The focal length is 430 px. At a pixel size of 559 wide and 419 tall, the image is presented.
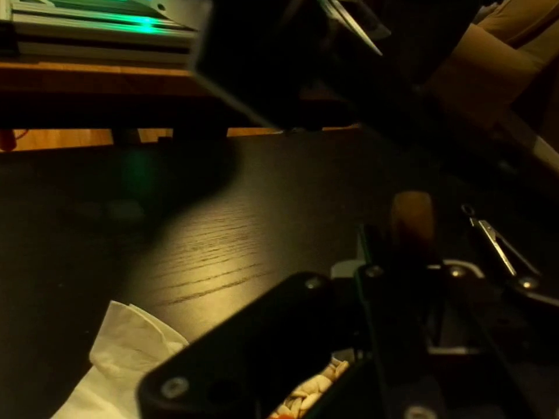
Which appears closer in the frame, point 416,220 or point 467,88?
point 416,220

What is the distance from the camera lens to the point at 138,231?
428 millimetres

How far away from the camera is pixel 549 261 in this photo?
568 mm

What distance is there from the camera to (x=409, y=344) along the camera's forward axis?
0.290 ft

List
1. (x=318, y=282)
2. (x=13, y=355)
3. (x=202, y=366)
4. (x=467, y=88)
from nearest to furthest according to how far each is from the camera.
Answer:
(x=202, y=366) < (x=318, y=282) < (x=13, y=355) < (x=467, y=88)

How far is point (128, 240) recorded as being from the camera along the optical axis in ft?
1.37

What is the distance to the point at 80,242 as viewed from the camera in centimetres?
40.4

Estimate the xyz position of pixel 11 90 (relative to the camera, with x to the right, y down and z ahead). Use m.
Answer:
(-0.285, -0.127, 0.480)

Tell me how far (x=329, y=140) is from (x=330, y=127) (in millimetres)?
69

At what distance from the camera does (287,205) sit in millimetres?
506

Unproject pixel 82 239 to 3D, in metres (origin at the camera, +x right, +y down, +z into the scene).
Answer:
(-0.180, 0.028, 0.407)

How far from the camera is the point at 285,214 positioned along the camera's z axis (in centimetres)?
49.6

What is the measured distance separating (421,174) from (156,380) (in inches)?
23.26

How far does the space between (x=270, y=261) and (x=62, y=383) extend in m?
0.21

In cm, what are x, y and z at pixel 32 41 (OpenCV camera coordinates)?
(-25.6, -17.5, 46.7)

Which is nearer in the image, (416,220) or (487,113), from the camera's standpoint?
(416,220)

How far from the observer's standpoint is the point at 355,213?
53.1 centimetres

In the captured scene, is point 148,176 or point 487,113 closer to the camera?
point 148,176

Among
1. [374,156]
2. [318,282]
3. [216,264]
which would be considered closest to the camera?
[318,282]

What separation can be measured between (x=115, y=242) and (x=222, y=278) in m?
0.10

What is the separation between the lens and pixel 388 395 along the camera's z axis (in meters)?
0.07

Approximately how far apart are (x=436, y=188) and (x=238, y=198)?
30.0cm

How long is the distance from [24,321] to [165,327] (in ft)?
0.42
